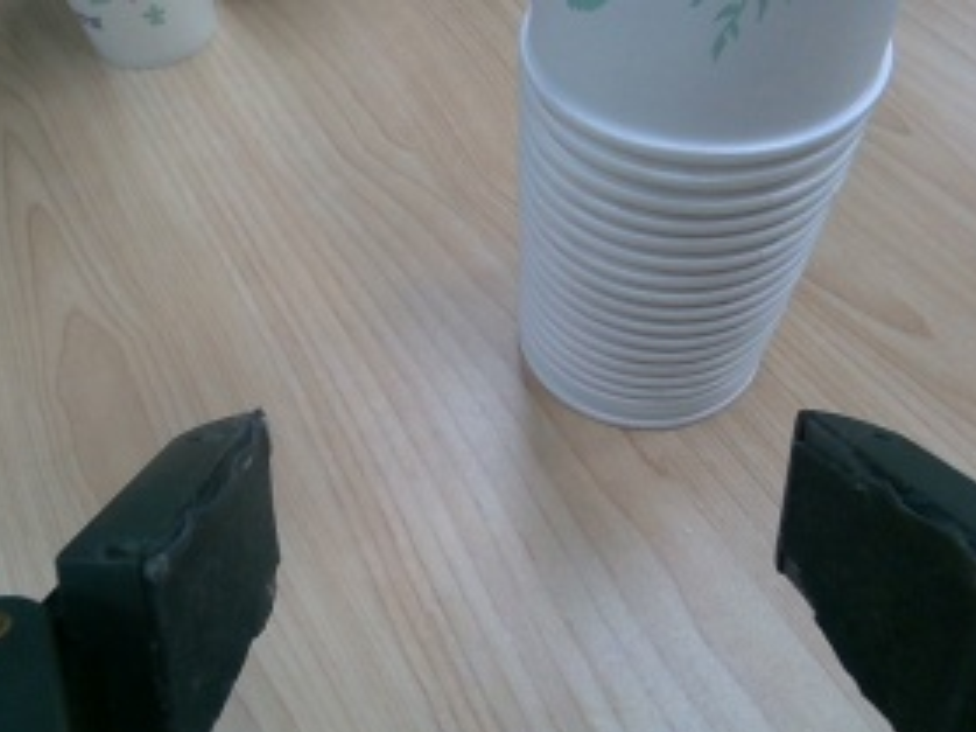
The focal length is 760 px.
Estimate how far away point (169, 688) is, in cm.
6.4
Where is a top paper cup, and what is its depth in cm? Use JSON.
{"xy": [732, 75], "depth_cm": 12.4}
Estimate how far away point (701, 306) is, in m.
0.170
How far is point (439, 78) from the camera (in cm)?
30.2
